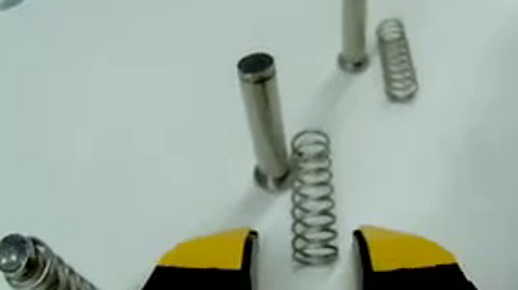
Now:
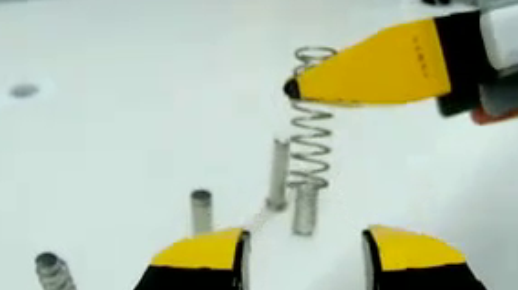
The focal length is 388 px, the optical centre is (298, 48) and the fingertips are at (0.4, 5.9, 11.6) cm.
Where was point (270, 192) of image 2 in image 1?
[344, 45]
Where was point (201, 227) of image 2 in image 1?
[254, 113]
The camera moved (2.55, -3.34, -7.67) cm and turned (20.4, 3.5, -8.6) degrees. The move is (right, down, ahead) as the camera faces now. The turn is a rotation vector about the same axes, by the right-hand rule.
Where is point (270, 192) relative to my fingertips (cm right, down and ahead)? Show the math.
Match in image 1: (344, 45)
Lens distortion: small
Without the rotation = (344, 45) rotated by (-20.4, -3.5, 8.6) degrees = (311, 194)
Disparity in x = 311 - 270 = 41 px
Pixels from centre = 311 - 298 = 13 px
Depth = (focal length * move right - pixels from centre * move ahead) / disparity = (388 * 2.55 - 13 * (-7.67)) / 41 = (989.4 - (-99.71)) / 41 = 1089.11 / 41 = 26.6 cm
Right of the camera ~ -2.0 cm
Down from the camera ~ 10.4 cm
Offset = (right, down, depth) - fingertips = (-2.0, 10.4, 26.6) - (0.4, 5.9, 11.6) = (-2.4, 4.5, 15.0) cm
Between the fingers? no
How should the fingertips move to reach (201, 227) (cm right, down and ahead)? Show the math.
Match in image 1: (254, 113)
Lens distortion: too large to triangulate
Depth ~ 18.3 cm
Right of the camera ~ -5.1 cm
Down from the camera ~ 9.4 cm
Offset = (right, down, depth) - fingertips = (-5.1, 9.4, 18.3) - (0.4, 5.9, 11.6) = (-5.5, 3.5, 6.7) cm
Between the fingers? no
